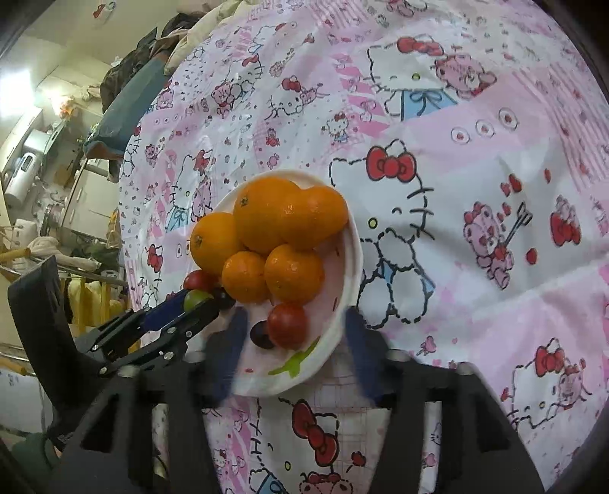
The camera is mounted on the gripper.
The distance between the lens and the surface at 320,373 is 15 cm.
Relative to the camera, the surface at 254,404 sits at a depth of 18 cm.
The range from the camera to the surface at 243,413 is 19 cm.
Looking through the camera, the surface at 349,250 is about 15 cm away.
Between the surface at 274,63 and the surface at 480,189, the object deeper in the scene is the surface at 274,63.
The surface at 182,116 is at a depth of 34 cm.
